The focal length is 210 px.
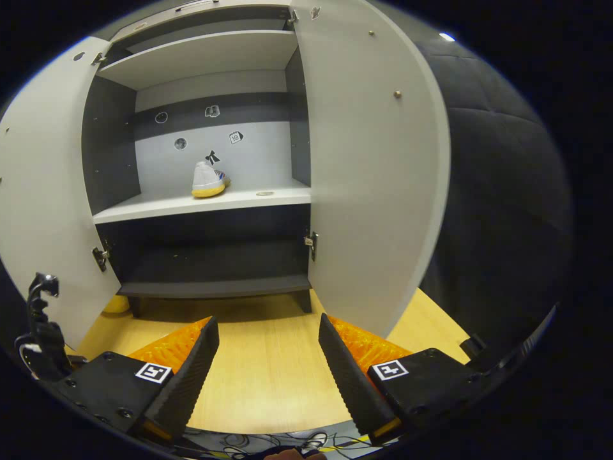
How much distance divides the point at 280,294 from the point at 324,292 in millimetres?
218

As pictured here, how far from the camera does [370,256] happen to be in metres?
0.217

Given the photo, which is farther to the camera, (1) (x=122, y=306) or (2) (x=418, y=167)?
(1) (x=122, y=306)

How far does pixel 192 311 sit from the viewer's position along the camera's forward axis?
41.4 cm

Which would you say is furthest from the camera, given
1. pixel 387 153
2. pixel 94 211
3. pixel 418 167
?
pixel 94 211

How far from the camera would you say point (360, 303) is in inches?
9.46

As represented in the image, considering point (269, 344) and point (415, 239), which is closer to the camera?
point (415, 239)

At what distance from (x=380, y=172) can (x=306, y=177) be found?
270 mm

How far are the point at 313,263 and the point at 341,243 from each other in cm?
13.0

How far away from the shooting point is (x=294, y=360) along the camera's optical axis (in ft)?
1.064

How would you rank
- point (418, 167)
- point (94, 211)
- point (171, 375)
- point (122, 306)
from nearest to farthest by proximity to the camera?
1. point (171, 375)
2. point (418, 167)
3. point (94, 211)
4. point (122, 306)

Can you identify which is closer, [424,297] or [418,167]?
[418,167]

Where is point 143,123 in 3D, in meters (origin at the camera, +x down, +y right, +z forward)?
(-0.380, -0.465, 0.380)

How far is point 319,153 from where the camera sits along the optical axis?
29.9 centimetres

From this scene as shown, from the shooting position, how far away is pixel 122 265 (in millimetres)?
333

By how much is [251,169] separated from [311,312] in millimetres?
476

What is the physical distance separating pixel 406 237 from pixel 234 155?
525 mm

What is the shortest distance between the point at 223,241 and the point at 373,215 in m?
0.499

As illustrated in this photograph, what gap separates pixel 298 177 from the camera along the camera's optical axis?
1.650 feet

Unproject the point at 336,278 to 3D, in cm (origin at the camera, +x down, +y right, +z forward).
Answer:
(8.4, 4.8, 30.3)

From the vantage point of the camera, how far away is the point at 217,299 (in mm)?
472

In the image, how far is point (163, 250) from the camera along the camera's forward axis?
49.9 cm

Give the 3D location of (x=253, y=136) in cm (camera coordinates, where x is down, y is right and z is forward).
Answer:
(-30.9, -14.1, 51.7)
